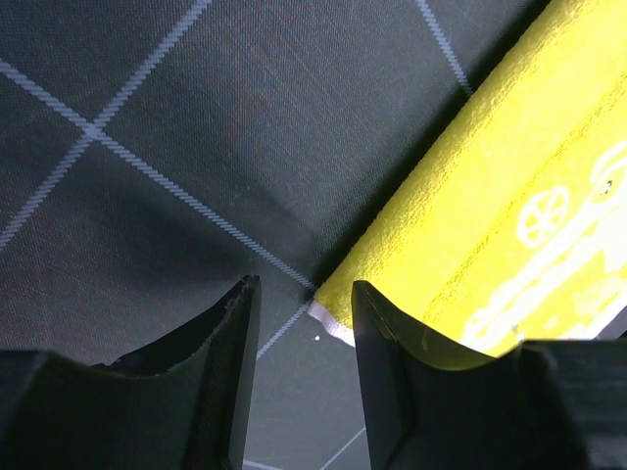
**Align with the yellow towel at pixel (497, 245): left or right?
(A) left
(B) right**
(B) right

**Looking down the gripper's axis, how far ahead of the tips is the yellow towel at pixel (497, 245)?
(A) 241mm
(B) 69mm
(C) 129mm
(D) 37mm**
(D) 37mm

